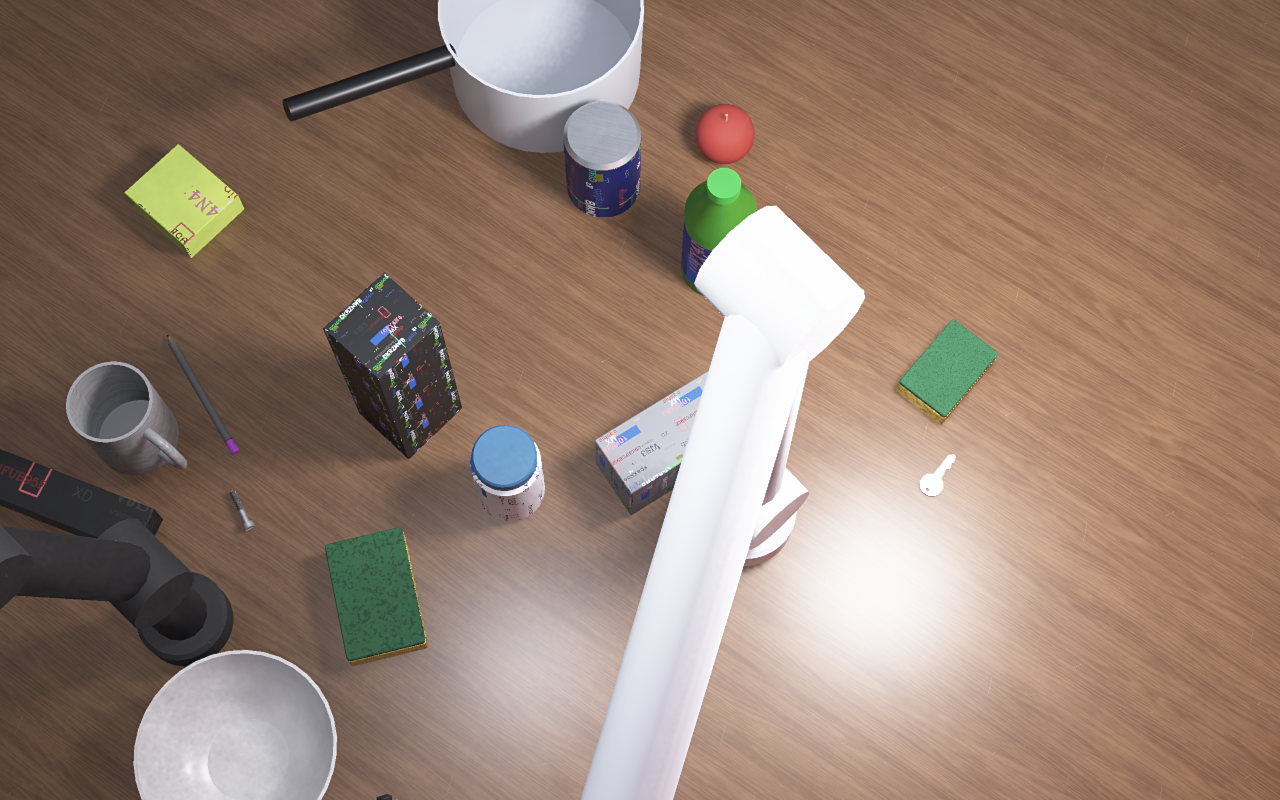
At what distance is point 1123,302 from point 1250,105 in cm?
26.8

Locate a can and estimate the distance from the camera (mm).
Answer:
(602, 159), 1632 mm

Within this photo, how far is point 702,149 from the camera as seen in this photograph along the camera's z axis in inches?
67.89

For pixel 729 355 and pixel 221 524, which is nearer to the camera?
pixel 729 355

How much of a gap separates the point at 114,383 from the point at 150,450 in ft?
0.240

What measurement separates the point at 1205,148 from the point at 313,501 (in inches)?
37.73

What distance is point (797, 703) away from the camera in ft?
5.143

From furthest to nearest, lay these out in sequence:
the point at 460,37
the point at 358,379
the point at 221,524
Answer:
1. the point at 460,37
2. the point at 221,524
3. the point at 358,379

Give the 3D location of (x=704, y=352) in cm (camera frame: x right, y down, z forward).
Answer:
(6.3, -4.6, 168.4)

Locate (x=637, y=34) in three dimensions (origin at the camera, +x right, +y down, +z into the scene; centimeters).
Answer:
(-0.2, -35.2, 167.3)

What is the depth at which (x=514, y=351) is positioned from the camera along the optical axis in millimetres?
1683

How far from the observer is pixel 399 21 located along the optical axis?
1809 millimetres

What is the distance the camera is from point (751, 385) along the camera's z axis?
3.554 feet

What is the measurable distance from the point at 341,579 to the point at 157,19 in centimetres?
64.9

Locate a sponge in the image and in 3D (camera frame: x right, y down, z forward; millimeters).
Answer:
[946,371], at (291, -27, 1649)

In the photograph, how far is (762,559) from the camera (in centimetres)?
159.6

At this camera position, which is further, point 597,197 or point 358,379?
point 597,197

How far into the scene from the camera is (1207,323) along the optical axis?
66.86 inches

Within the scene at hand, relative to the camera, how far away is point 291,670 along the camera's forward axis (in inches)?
59.94
